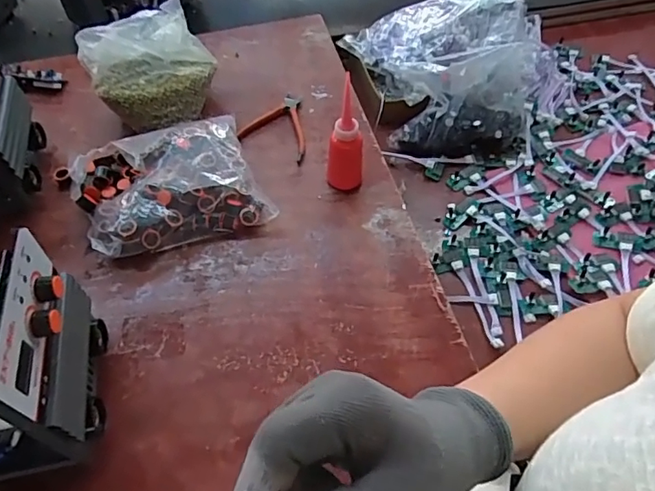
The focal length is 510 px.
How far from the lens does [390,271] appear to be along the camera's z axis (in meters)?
0.625

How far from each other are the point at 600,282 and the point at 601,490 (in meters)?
0.558

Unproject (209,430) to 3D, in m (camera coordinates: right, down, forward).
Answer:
(-0.119, 0.186, 0.512)

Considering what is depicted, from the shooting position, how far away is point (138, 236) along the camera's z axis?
61.3 centimetres

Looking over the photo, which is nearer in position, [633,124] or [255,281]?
[255,281]

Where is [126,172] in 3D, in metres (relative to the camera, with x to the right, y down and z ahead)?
(-0.279, -0.101, 0.694)

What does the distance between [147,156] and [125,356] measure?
26.1 centimetres

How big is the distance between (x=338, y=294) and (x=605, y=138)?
582mm

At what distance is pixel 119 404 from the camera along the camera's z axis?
20.78 inches

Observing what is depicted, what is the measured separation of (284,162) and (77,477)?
0.451m

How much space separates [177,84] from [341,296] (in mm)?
407

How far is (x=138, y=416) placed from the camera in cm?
52.1

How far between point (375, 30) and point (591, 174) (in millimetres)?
454

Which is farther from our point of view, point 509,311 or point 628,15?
point 628,15

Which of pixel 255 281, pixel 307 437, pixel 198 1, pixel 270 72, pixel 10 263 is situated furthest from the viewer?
pixel 198 1

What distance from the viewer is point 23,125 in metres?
0.678

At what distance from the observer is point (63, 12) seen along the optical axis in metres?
1.037

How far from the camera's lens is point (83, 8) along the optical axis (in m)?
0.940

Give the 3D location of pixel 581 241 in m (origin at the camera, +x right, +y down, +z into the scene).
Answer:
(0.364, -0.005, 0.748)

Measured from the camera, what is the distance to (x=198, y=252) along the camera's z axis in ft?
2.089

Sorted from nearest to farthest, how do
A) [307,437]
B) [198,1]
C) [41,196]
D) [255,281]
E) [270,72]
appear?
1. [307,437]
2. [255,281]
3. [41,196]
4. [270,72]
5. [198,1]

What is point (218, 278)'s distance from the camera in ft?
2.016

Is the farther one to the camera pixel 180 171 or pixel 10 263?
pixel 180 171
